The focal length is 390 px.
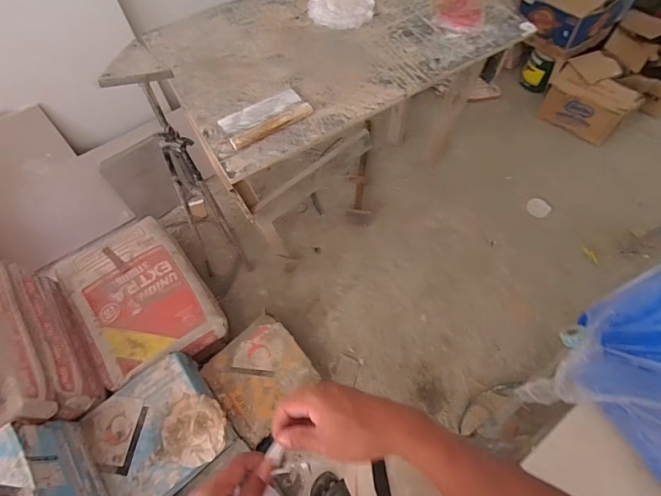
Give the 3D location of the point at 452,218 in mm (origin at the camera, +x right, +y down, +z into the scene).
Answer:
(530, -131, 1689)

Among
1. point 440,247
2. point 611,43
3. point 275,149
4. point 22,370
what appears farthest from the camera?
point 611,43

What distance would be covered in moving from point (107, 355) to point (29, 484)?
46.5 cm

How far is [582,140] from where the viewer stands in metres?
1.93

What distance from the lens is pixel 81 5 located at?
142.2cm

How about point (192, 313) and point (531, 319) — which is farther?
point (531, 319)

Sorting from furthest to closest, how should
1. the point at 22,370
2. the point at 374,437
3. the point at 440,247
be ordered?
the point at 440,247 → the point at 22,370 → the point at 374,437

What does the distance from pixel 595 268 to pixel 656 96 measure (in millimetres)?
972

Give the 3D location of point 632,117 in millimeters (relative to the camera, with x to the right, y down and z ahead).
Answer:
(1501, -651, 1906)

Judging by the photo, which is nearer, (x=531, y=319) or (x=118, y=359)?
(x=118, y=359)

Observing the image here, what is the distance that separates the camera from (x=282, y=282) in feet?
5.24

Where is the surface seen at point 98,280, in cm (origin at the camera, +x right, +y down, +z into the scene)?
(-80.5, 11.0, 133.8)

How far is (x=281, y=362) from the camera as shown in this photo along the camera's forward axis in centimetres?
137.4

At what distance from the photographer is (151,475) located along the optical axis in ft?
3.49

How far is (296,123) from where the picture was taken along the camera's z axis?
34.39 inches

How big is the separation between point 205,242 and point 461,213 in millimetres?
1119

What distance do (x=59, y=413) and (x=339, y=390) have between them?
1.00m

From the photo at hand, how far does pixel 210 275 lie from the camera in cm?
161.4

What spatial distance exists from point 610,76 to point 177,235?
212.7 cm

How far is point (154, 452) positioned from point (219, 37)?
3.757 feet

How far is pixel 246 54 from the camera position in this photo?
98.0 cm

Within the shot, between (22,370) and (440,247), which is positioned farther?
(440,247)

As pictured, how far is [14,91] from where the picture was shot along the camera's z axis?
1.30 metres
